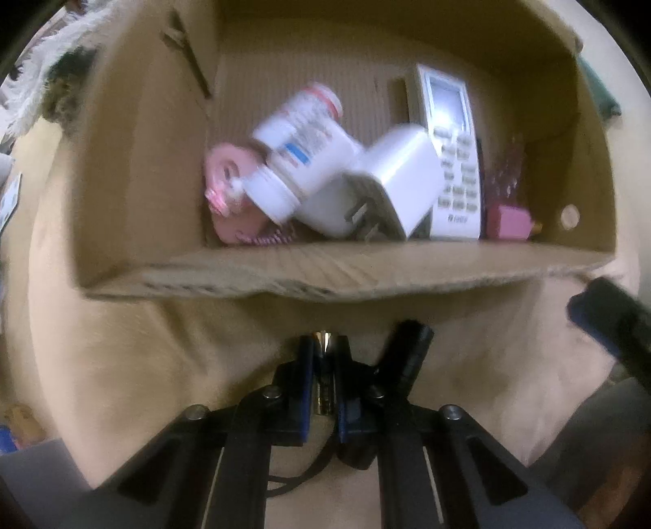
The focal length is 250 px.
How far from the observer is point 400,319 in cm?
13.2

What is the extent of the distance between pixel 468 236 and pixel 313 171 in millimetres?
105

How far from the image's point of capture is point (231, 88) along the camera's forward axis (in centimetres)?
11.1

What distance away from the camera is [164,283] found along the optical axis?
0.038m

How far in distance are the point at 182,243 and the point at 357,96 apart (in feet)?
0.432

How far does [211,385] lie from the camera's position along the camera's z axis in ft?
0.352

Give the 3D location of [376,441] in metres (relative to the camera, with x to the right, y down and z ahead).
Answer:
(0.016, 0.050, 0.063)

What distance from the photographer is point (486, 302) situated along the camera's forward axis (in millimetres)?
146

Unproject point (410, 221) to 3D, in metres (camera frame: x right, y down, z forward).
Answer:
(0.039, -0.024, 0.105)

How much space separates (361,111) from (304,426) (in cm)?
16.2

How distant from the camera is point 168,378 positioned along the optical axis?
0.338ft

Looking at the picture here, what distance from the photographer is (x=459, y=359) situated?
13.6 cm

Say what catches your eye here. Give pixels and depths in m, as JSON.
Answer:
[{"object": "pink bottle", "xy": [507, 222], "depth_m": 0.135}, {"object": "small metallic cylinder", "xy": [324, 391], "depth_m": 0.110}, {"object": "white remote", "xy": [452, 155], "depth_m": 0.124}, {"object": "white charger block", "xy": [387, 183], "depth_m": 0.090}]

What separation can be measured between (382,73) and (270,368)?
19.6cm

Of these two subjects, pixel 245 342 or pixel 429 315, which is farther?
pixel 429 315

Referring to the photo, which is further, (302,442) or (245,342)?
(245,342)

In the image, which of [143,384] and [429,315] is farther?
[429,315]

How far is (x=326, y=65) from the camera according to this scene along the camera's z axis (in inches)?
4.69
